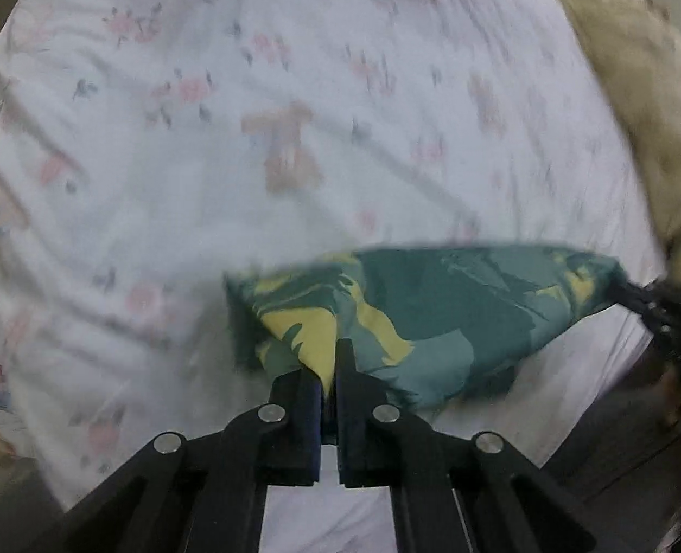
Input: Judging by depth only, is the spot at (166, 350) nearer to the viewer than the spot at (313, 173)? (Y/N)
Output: Y
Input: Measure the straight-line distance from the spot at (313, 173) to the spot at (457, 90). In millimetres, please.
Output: 202
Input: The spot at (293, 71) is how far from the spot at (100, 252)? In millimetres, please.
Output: 186
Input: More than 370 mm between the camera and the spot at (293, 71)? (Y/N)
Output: N
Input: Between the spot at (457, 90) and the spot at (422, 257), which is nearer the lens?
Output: spot at (422, 257)
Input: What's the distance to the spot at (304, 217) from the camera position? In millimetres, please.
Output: 215
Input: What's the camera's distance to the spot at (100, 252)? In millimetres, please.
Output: 153
